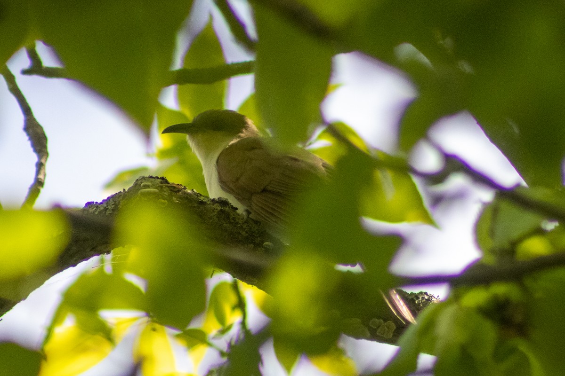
[request] The green leaf @ (x=344, y=222) less wide than 10 cm? (yes/no)
[reply] yes
